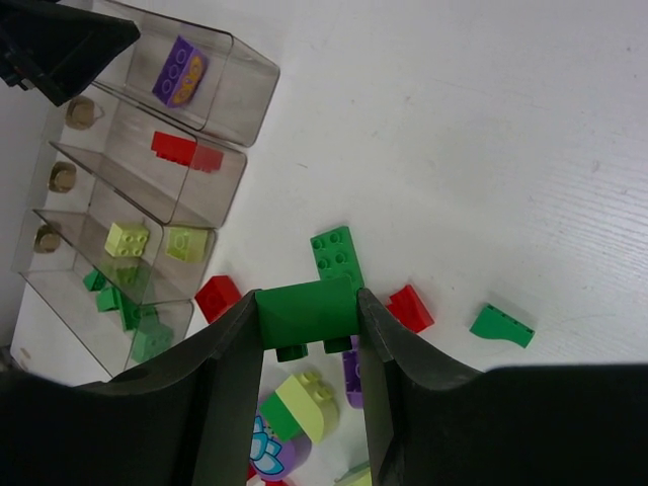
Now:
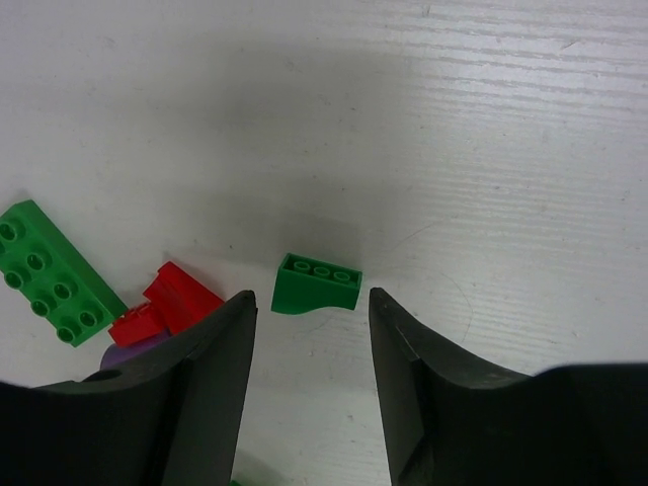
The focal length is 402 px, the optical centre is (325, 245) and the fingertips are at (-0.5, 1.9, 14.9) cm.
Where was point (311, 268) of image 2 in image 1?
[502, 315]
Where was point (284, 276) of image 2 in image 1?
[485, 312]
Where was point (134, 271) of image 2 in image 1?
[386, 284]
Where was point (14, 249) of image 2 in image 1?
[329, 248]
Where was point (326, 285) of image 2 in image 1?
[511, 326]
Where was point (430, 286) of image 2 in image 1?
[583, 357]
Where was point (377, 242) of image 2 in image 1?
[552, 314]
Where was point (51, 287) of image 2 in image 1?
[337, 275]
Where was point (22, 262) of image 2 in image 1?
[331, 257]
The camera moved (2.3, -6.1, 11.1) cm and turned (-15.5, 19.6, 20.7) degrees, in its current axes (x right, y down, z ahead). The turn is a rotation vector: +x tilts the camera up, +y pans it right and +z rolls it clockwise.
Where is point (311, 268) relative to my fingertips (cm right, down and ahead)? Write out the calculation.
Match in image 1: (502, 315)
Lens distortion: small
Corrected for the turn = (502, 315) rotated by (15.5, -19.6, -20.7) degrees = (350, 167)
Disparity in y = 167 - 268 = -101 px
Pixels from centre = 167 - 245 = -78 px
Depth = (focal length * move down - pixels from centre * move ahead) / disparity = (402 * (-6.1) - (-78) * 11.1) / (-101) = (-2452.2 - (-865.8)) / (-101) = -1586.4 / (-101) = 15.7 cm
Right of the camera = (x - centre x) * depth / focal length = (311 - 325) * 15.7 / 402 = -0.5 cm
Down from the camera = (y - centre y) * depth / focal length = (268 - 245) * 15.7 / 402 = 0.9 cm
Offset = (right, down, depth) - fingertips = (-0.5, 0.9, 15.7) - (-0.5, 1.9, 14.9) = (0.0, -1.0, 0.8) cm
Between the fingers? maybe
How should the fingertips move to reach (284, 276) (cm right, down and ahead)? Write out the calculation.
Match in image 1: (485, 312)
Lens distortion: small
Corrected for the turn = (485, 312) rotated by (15.5, -19.6, -20.7) degrees = (335, 170)
Disparity in y = 170 - 276 = -106 px
Pixels from centre = 170 - 245 = -75 px
Depth = (focal length * move down - pixels from centre * move ahead) / disparity = (402 * (-6.1) - (-75) * 11.1) / (-106) = (-2452.2 - (-832.5)) / (-106) = -1619.7 / (-106) = 15.3 cm
Right of the camera = (x - centre x) * depth / focal length = (284 - 325) * 15.3 / 402 = -1.6 cm
Down from the camera = (y - centre y) * depth / focal length = (276 - 245) * 15.3 / 402 = 1.2 cm
Offset = (right, down, depth) - fingertips = (-1.6, 1.2, 15.3) - (-0.5, 1.9, 14.9) = (-1.1, -0.7, 0.4) cm
Between the fingers? maybe
